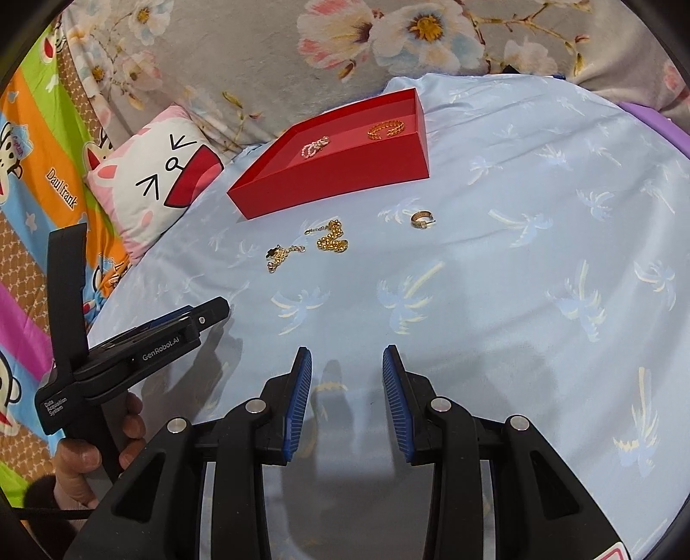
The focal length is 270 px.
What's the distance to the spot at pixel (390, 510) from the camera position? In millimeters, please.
85
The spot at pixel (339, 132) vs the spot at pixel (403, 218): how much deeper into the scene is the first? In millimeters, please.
220
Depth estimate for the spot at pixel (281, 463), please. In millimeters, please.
63
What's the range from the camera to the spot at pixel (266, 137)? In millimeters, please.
606
